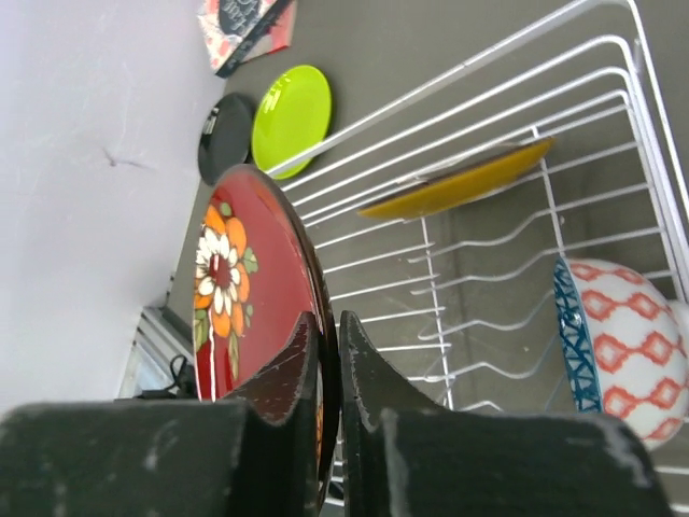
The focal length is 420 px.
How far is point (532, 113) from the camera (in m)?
0.36
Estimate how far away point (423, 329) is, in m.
0.40
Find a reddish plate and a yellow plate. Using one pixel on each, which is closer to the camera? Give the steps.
Reddish plate: pixel (259, 275), depth ≈ 19.3 cm
Yellow plate: pixel (448, 191), depth ≈ 26.2 cm
Depths: 19.3 < 26.2
Closer: reddish plate
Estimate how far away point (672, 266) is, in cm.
28.2
